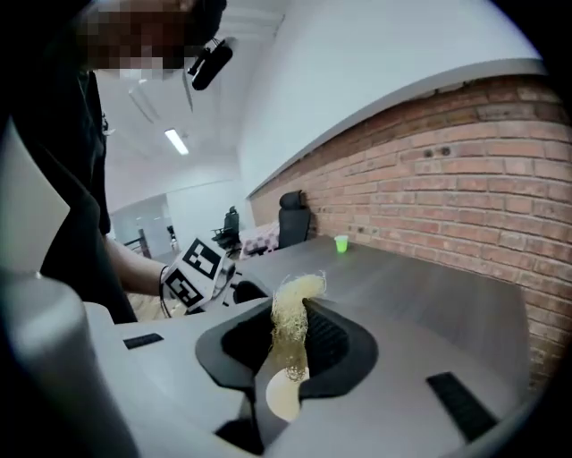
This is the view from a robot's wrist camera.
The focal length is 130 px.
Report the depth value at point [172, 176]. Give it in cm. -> 354.8 cm.
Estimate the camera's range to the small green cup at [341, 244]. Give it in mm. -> 777 mm from the camera.
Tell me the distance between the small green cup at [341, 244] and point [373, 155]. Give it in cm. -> 54.2 cm or so.
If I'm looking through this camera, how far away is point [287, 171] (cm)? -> That's 158.1 cm.
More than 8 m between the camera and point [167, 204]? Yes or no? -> no
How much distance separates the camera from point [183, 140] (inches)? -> 112.4 in, roughly.
